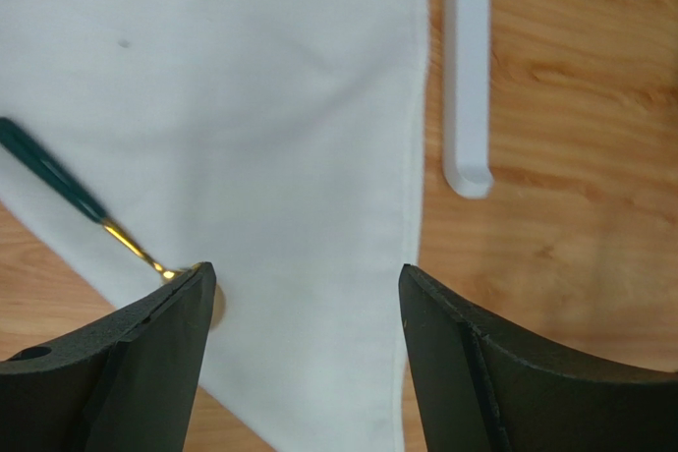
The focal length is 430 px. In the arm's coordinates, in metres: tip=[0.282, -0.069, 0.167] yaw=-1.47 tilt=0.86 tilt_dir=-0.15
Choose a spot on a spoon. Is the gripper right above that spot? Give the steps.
Spoon: pixel (61, 177)
Spot straight below the gripper: (244, 234)
Offset right in the picture ≈ -0.116 m
Offset up in the picture ≈ 0.038 m
Picture right, in the arm's axes = (cos(yaw), sin(yaw)) = (cos(-1.47), sin(-1.47)) = (0.101, -0.995)
Picture up, in the arm's axes = (-sin(yaw), cos(yaw)) = (0.995, 0.101)
Move = offset right × picture right + offset up × picture up = -0.116 × (0.101, -0.995) + 0.038 × (0.995, 0.101) = (0.026, 0.119) m
Target = tip + move = (0.282, -0.069) + (0.026, 0.119) = (0.308, 0.050) m
Distance to move = √(0.026² + 0.119²) = 0.122 m
Lined up (within 0.02 m)? 0.122 ≥ 0.02, so no
